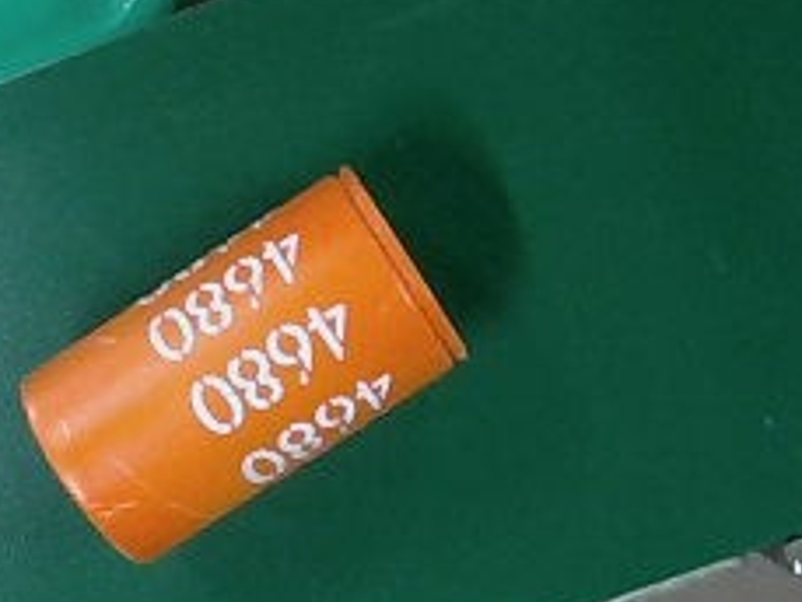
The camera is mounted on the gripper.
The estimated depth of the glossy dark-green conveyor belt at x=670, y=99 from the camera is three hundred thirty-eight millimetres.
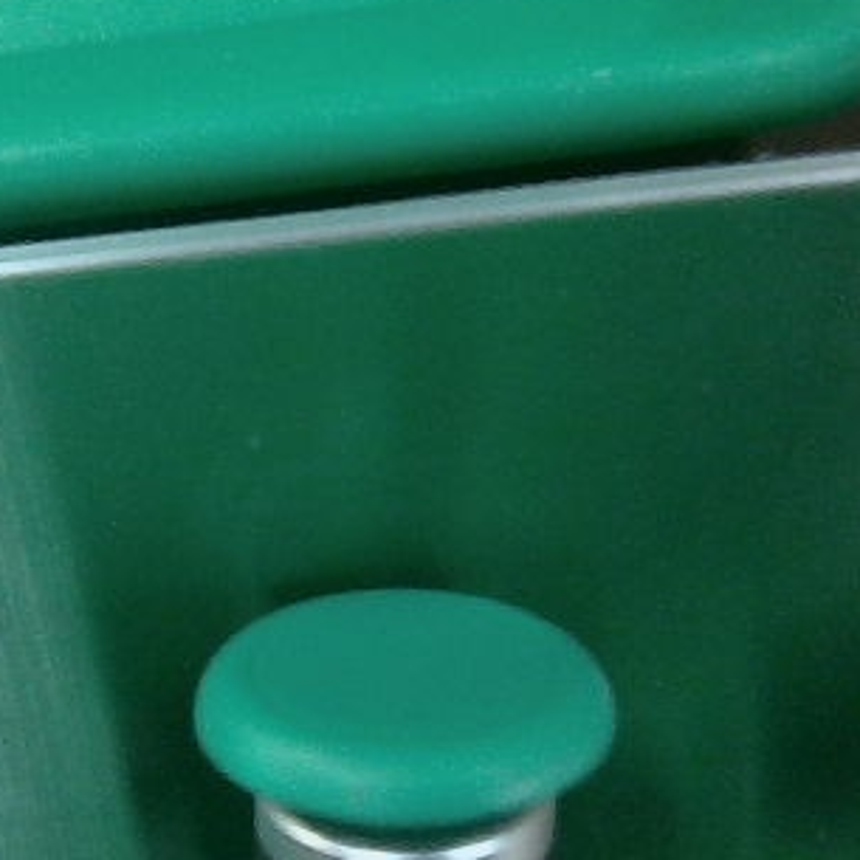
The estimated depth of the domed green cap at x=382, y=709 from the camera is one hundred twenty-five millimetres.
